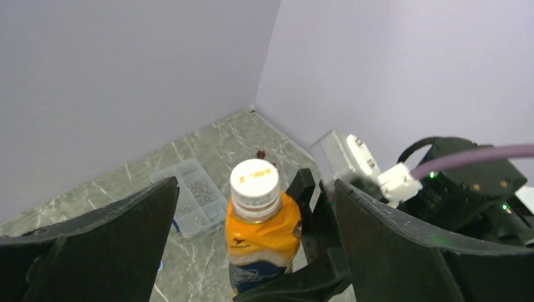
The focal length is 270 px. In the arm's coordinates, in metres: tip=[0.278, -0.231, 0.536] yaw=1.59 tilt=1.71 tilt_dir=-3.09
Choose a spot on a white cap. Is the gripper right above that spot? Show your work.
White cap: pixel (254, 184)
Going straight down, the gripper lands at: (250, 197)
Offset right in the picture ≈ 0.002 m
Offset up in the picture ≈ 0.008 m
Picture right, in the arm's axes = (cos(yaw), sin(yaw)) = (cos(1.59), sin(1.59)) = (-0.019, 1.000)
Picture up, in the arm's axes = (-sin(yaw), cos(yaw)) = (-1.000, -0.019)
Move = offset right × picture right + offset up × picture up = 0.002 × (-0.019, 1.000) + 0.008 × (-1.000, -0.019) = (-0.008, 0.002) m
Goal = tip + move = (0.278, -0.231) + (-0.008, 0.002) = (0.270, -0.229) m
Distance to move = √((-0.008)² + 0.002²) = 0.008 m
Lined up (within 0.02 m)? 0.008 < 0.02, so yes
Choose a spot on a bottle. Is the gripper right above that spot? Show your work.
Bottle: pixel (264, 224)
Going straight down, the gripper lands at: (250, 197)
Offset right in the picture ≈ 0.014 m
Offset up in the picture ≈ 0.000 m
Picture right, in the arm's axes = (cos(yaw), sin(yaw)) = (cos(1.59), sin(1.59)) = (-0.019, 1.000)
Picture up, in the arm's axes = (-sin(yaw), cos(yaw)) = (-1.000, -0.019)
Move = offset right × picture right + offset up × picture up = 0.014 × (-0.019, 1.000) + 0.000 × (-1.000, -0.019) = (0.000, 0.014) m
Goal = tip + move = (0.278, -0.231) + (0.000, 0.014) = (0.278, -0.217) m
Distance to move = √(0.000² + 0.014²) = 0.014 m
Lined up (within 0.02 m)? 0.014 < 0.02, so yes
